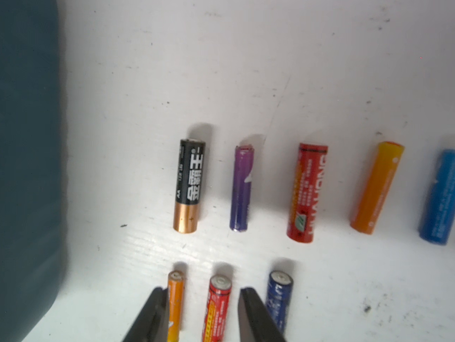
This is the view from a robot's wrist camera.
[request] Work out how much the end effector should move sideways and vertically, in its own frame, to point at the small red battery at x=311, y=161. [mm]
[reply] You'd move 53 mm right and 39 mm up.
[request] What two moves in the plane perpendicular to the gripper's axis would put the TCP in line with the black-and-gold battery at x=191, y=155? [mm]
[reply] It's 4 mm left and 38 mm up.
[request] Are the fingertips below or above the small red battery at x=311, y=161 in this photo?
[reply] The fingertips appear below the small red battery at x=311, y=161 in the photo.
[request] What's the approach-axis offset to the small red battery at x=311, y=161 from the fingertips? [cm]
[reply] Something like 4.0 cm.
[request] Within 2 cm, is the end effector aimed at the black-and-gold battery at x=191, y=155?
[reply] Nope
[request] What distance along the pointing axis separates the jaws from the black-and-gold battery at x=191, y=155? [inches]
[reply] 1.9 in forward.
